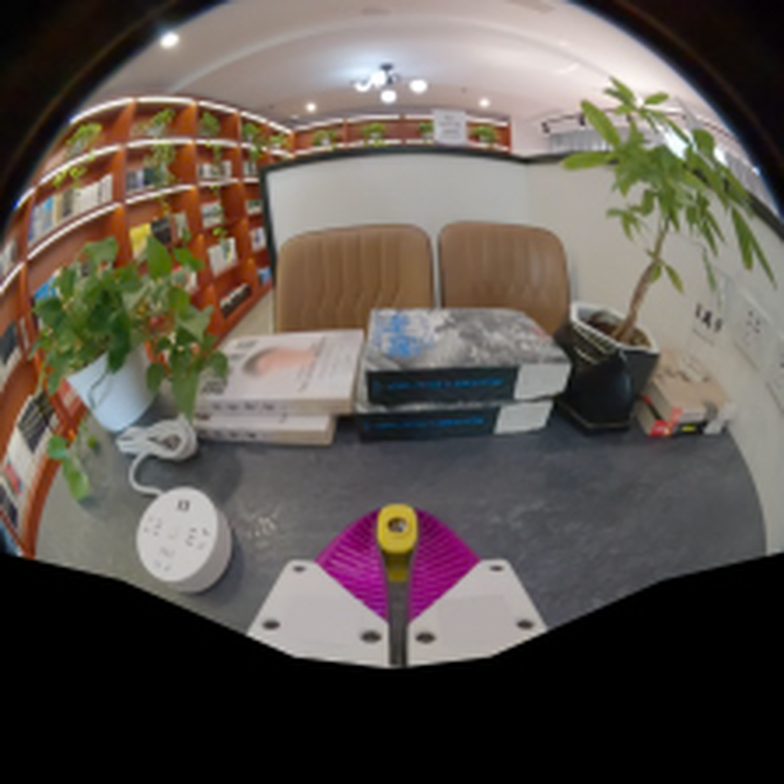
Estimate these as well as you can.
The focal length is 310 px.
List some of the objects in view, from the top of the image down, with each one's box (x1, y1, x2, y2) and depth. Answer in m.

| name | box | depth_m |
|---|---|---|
| green plant | [360, 122, 385, 144] | 3.239 |
| green plant | [312, 130, 340, 147] | 3.251 |
| brown leather chair | [438, 220, 570, 336] | 0.806 |
| brown leather chair | [273, 224, 434, 332] | 0.739 |
| black plant pot | [556, 301, 658, 430] | 0.268 |
| white book | [196, 329, 364, 416] | 0.342 |
| white book | [192, 413, 336, 444] | 0.309 |
| white round power strip | [136, 486, 231, 592] | 0.186 |

